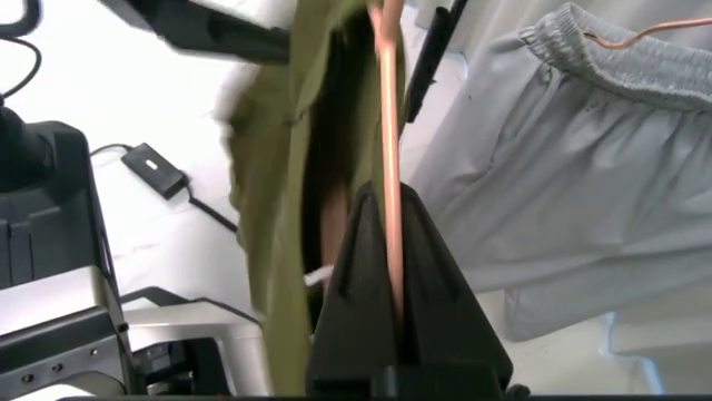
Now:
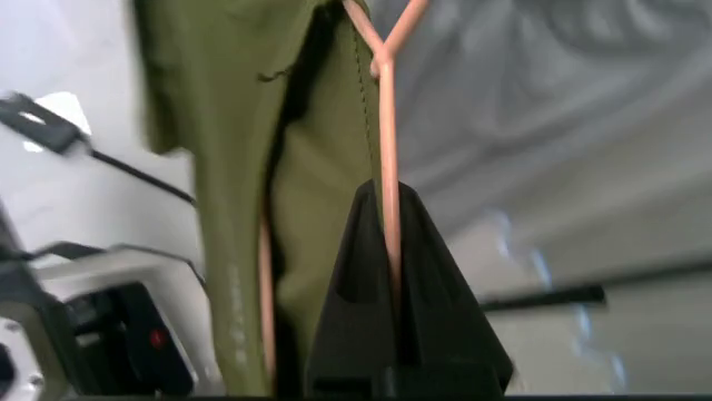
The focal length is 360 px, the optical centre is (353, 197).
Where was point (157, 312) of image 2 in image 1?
[223, 372]
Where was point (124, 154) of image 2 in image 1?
[216, 203]
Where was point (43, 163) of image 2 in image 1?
[155, 209]
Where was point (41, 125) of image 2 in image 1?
[158, 172]
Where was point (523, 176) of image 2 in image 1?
[645, 297]
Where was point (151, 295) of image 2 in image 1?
[221, 353]
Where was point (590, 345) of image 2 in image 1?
out of view
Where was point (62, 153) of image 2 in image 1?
[170, 199]
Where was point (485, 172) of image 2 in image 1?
[595, 284]
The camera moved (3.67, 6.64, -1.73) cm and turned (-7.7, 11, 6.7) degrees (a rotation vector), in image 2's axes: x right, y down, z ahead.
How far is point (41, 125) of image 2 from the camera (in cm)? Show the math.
Match in image 1: (158, 172)
Lens distortion: small
Without the rotation = (158, 172) rotated by (7.7, -11, -6.7) degrees = (48, 147)
Disparity in y = 147 - 125 = 22 px
Pixels from centre = 147 - 197 = -50 px
Depth = (focal length × move down - pixels from centre × move ahead) / disparity = (360 × 6.64 - (-50) × (-1.73)) / 22 = (2390.4 - 86.5) / 22 = 2303.9 / 22 = 104.7 cm
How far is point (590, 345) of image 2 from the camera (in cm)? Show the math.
Match in image 1: out of view, so can't triangulate
Estimated depth ≈ 126.6 cm
